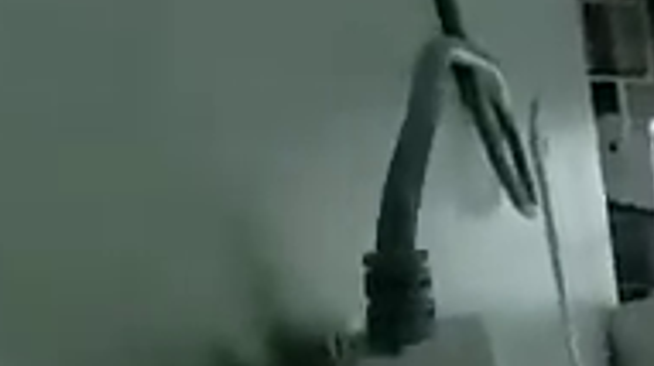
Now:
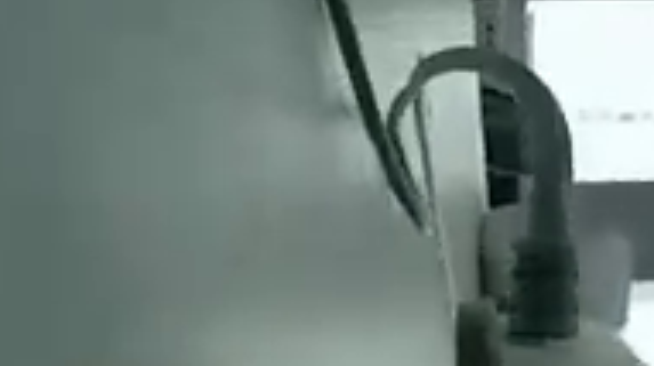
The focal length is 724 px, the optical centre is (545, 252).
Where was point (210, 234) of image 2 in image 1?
[288, 31]
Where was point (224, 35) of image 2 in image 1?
out of view
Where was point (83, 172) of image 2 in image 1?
out of view
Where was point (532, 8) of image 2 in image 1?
out of view
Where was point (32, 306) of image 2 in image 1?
out of view
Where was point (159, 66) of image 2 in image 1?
out of view
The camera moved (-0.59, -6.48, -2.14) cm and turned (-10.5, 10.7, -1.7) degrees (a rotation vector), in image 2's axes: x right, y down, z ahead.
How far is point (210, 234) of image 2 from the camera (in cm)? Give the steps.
Match in image 1: (288, 31)
Lens distortion: too large to triangulate
Estimated depth ≈ 13.2 cm
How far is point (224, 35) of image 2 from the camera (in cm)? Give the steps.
Match in image 1: out of view, so can't triangulate
Estimated depth ≈ 13.8 cm
